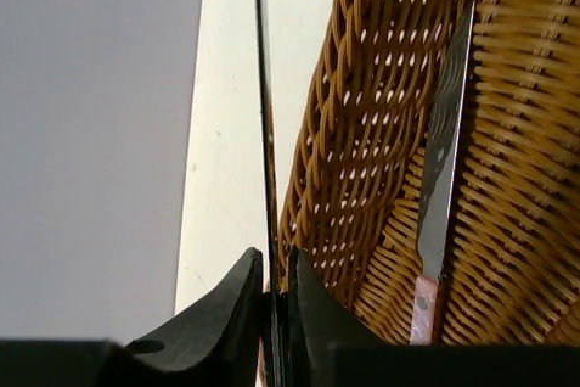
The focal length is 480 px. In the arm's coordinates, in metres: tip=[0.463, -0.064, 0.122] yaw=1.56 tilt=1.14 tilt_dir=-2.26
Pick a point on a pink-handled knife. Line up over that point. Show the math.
Pink-handled knife: at (440, 169)
Where the gripper would land: (488, 215)
Gap right in the image ≈ -0.024 m
Gap up in the image ≈ 0.015 m
Image right, in the arm's axes = (cos(yaw), sin(yaw)) = (cos(1.56), sin(1.56)) = (0.011, 1.000)
Image up, in the arm's axes = (-sin(yaw), cos(yaw)) = (-1.000, 0.011)
Move = gap right · image right + gap up · image up = -0.024 · (0.011, 1.000) + 0.015 · (-1.000, 0.011) = (-0.015, -0.024) m
Target = tip + move = (0.463, -0.064) + (-0.015, -0.024) = (0.448, -0.088) m
Length of the move = √((-0.015)² + (-0.024)²) = 0.028 m
Lined up before the move (within 0.02 m)? 0.028 ≥ 0.02, so no
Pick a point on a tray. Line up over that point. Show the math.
Tray: at (377, 91)
Where the gripper would land: (488, 215)
Gap right in the image ≈ -0.039 m
Gap up in the image ≈ 0.049 m
Image right, in the arm's axes = (cos(yaw), sin(yaw)) = (cos(1.56), sin(1.56)) = (0.011, 1.000)
Image up, in the arm's axes = (-sin(yaw), cos(yaw)) = (-1.000, 0.011)
Move = gap right · image right + gap up · image up = -0.039 · (0.011, 1.000) + 0.049 · (-1.000, 0.011) = (-0.049, -0.038) m
Target = tip + move = (0.463, -0.064) + (-0.049, -0.038) = (0.414, -0.102) m
Length of the move = √((-0.049)² + (-0.038)²) = 0.062 m
Lined up before the move (within 0.02 m)? 0.062 ≥ 0.02, so no
